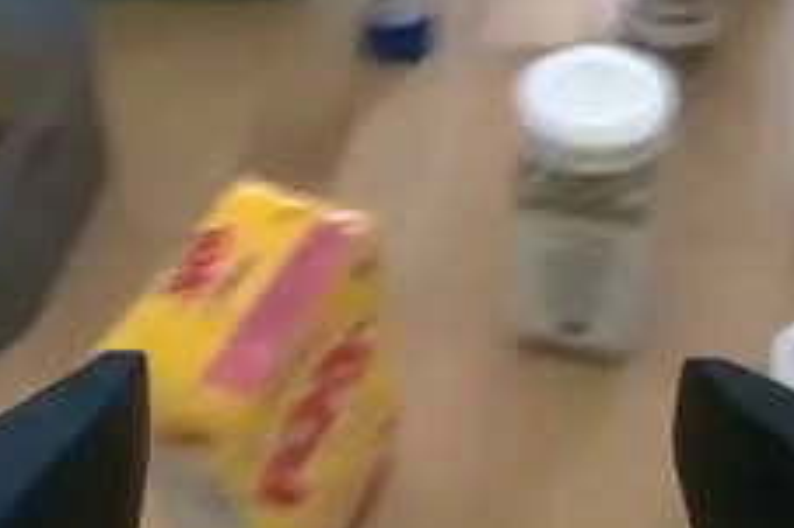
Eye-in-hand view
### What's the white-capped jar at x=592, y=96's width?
Best guess: 3.9 cm.

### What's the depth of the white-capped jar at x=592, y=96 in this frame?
Approximately 33.6 cm.

